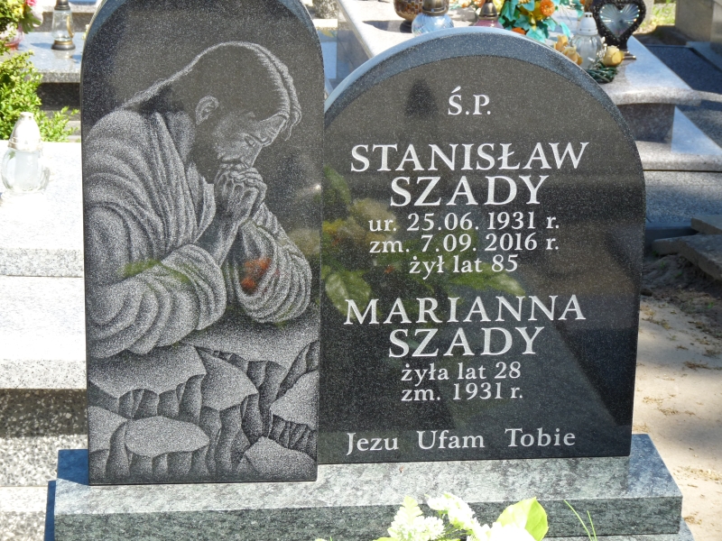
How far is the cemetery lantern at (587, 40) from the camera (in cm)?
578.0
